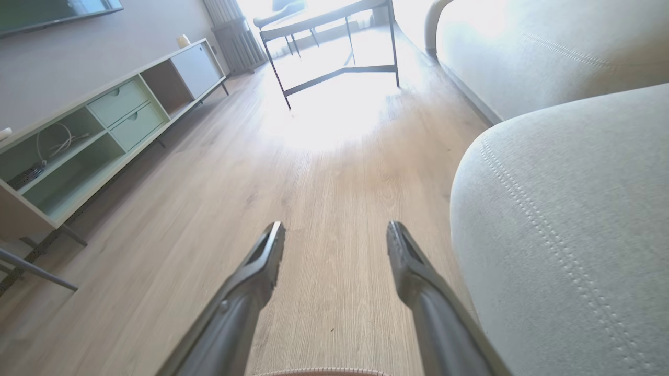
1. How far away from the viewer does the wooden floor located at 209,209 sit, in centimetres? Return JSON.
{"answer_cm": 107.7}
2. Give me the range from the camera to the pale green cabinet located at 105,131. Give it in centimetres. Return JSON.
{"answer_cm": 132.7}
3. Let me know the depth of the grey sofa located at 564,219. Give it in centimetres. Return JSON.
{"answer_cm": 22.7}
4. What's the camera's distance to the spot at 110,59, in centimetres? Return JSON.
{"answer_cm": 182.3}
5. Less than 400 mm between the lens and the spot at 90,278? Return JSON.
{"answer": false}
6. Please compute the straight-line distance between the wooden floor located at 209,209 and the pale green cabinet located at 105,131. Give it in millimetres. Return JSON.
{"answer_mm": 821}
